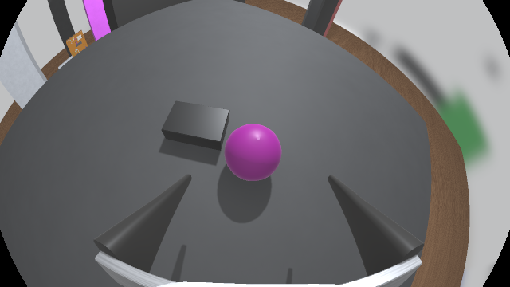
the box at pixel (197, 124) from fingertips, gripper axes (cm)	7.6 left, 2.5 up and 8.0 forward
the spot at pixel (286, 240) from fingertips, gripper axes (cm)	3.2 right, 9.4 down and 1.5 forward
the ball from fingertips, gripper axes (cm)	0.6 left, 1.0 up and 3.0 forward
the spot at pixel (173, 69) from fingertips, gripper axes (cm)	16.3 left, 11.0 up and 18.5 forward
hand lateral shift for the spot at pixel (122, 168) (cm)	17.9 left
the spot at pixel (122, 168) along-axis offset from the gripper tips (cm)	3.6
